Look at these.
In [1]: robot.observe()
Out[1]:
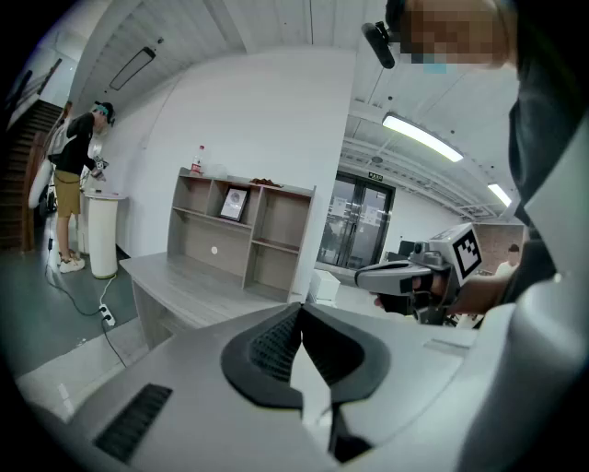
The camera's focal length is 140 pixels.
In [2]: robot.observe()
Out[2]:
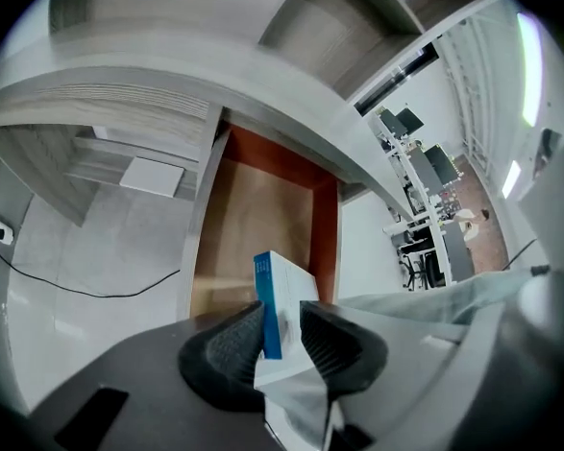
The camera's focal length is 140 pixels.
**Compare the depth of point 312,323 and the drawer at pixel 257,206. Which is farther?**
drawer at pixel 257,206

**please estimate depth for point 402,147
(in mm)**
1976

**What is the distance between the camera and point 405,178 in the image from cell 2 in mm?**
2348

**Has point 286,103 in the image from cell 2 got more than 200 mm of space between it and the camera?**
no

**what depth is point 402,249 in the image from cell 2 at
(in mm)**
2056

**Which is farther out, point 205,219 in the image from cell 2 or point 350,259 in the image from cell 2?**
point 350,259 in the image from cell 2

